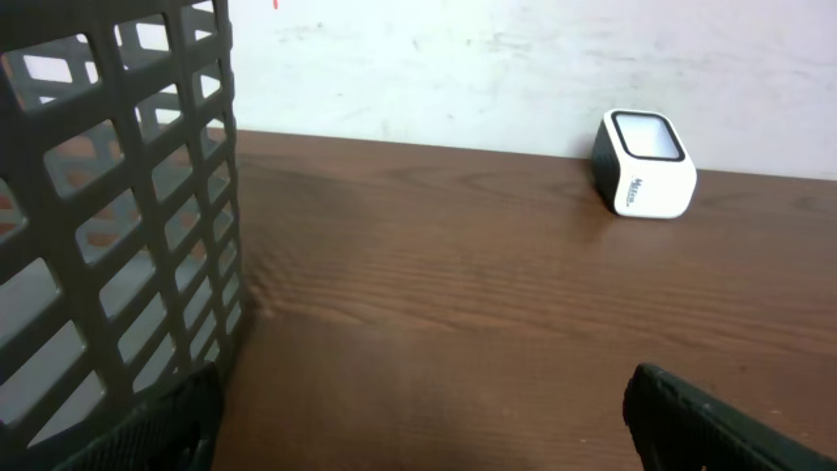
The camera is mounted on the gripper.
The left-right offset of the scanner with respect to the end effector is 23 cm to the right.
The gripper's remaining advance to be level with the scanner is 36 cm.
